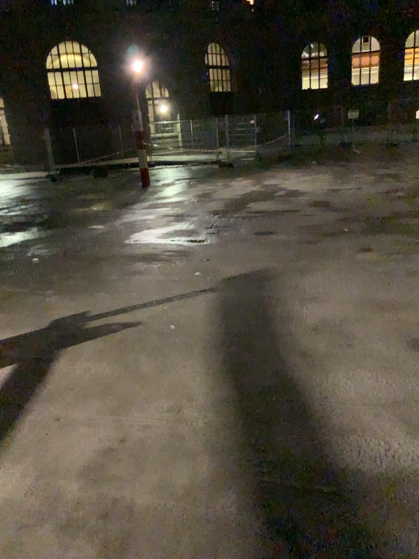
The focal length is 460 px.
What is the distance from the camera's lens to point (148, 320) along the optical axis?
10.4 feet

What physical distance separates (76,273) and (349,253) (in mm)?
2645

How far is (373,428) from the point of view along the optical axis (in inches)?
76.1

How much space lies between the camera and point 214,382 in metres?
2.38

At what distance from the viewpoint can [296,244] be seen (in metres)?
4.96

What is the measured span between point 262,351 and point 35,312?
73.1 inches

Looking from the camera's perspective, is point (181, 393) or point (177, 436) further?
point (181, 393)

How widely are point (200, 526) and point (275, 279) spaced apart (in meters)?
2.47

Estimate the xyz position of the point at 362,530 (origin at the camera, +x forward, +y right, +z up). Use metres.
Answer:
(1.48, 0.49, -0.82)

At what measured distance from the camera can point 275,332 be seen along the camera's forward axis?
2846 millimetres

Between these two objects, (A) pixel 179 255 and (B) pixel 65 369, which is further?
(A) pixel 179 255

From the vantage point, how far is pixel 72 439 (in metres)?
2.04

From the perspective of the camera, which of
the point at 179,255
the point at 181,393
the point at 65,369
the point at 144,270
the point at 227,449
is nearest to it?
the point at 227,449

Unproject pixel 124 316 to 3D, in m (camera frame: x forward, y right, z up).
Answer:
(3.29, -0.60, -0.31)

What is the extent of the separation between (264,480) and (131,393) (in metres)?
0.89

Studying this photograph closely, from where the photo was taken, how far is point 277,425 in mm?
2004

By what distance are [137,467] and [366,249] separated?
11.3 feet

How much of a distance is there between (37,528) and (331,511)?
39.9 inches

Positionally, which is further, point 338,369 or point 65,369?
point 65,369

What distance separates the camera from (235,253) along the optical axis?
15.7 ft

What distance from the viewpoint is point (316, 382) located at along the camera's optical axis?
228 centimetres

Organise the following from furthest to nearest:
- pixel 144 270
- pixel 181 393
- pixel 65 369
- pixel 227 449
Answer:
pixel 144 270 → pixel 65 369 → pixel 181 393 → pixel 227 449

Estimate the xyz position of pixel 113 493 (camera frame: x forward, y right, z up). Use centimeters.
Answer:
(172, -35, -82)
